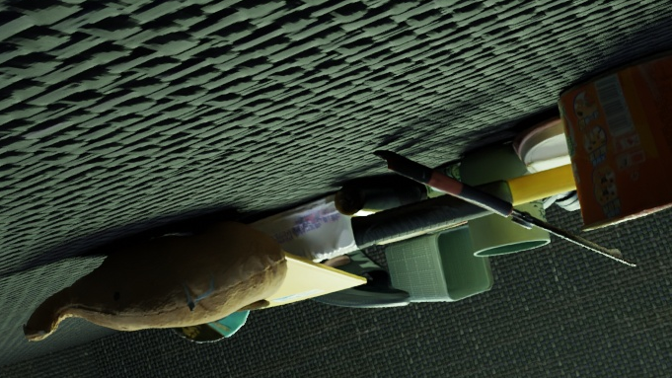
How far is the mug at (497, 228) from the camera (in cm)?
97.5
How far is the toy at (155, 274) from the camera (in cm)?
78.4
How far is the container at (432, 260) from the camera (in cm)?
120.3
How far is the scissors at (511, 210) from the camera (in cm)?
72.9
